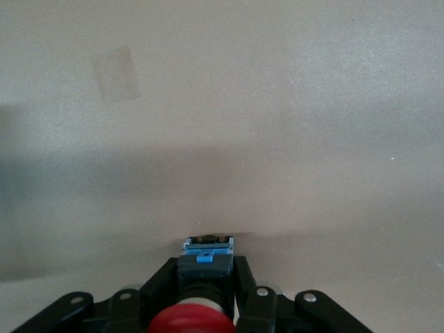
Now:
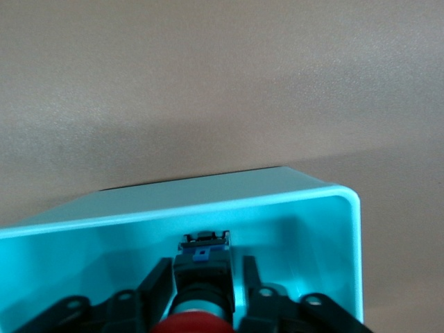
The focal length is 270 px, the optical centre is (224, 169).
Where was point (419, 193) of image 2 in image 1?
[62, 152]
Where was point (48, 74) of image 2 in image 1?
out of view
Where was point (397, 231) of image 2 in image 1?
[48, 192]
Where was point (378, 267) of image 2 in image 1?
[38, 231]
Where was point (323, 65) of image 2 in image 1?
out of view
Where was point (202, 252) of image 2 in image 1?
moved
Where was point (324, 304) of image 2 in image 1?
on the gripper
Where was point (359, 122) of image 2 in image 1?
out of view
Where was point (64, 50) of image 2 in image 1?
out of view
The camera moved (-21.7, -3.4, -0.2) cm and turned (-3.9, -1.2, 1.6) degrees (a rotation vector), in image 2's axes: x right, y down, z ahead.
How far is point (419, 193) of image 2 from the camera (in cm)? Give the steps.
Match in image 1: (62, 152)
Lens distortion: small
Corrected for the turn = (62, 152) rotated by (3.9, 1.2, -1.6) degrees = (68, 138)
Disparity in x = 68 - 419 = -351 px
Pixels from centre = 68 - 224 = -156 px
Depth = (focal length * move right - pixels from centre * move ahead) / disparity = (270 * (-21.7) - (-156) * (-0.2)) / (-351) = (-5859 - 31.2) / (-351) = -5890.2 / (-351) = 16.8 cm
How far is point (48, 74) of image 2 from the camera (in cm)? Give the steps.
Match in image 1: out of view, so can't triangulate
Estimated depth ~ 15.3 cm
